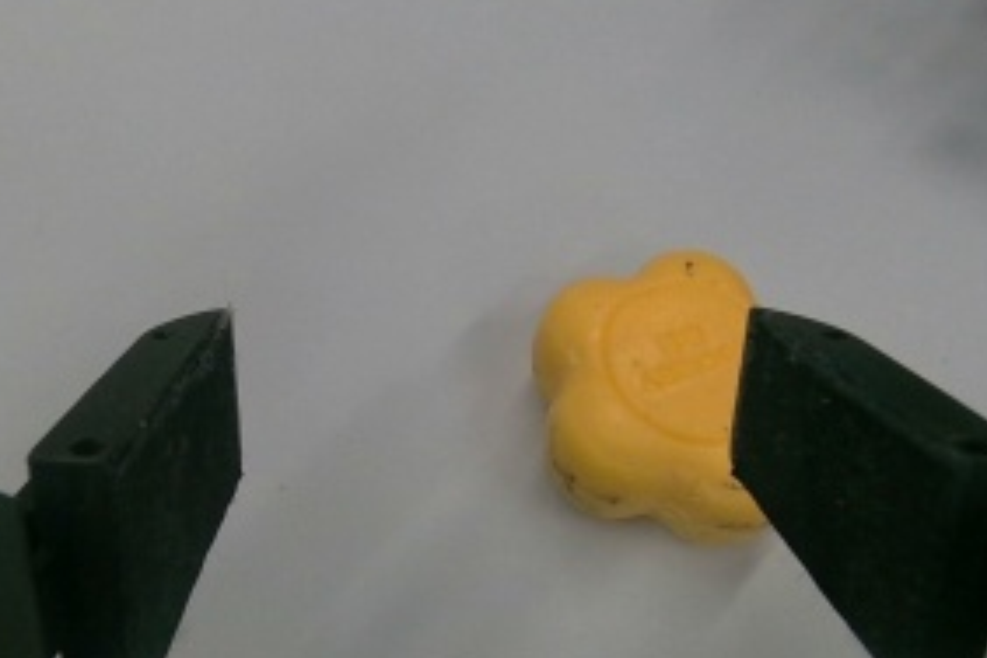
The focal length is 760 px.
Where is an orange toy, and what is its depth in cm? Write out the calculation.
Position in the image: (635, 397)
Endpoints: (638, 273), (654, 521)
Apparent span = sqrt((654 - 638)**2 + (521 - 273)**2) = 249 px
Physical span ~ 5.3 cm
Depth = focal length * physical span / apparent span = 760 * 5.3 / 249 = 16.2 cm
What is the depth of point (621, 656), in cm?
15.9
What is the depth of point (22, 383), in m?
0.199
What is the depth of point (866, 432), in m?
0.075
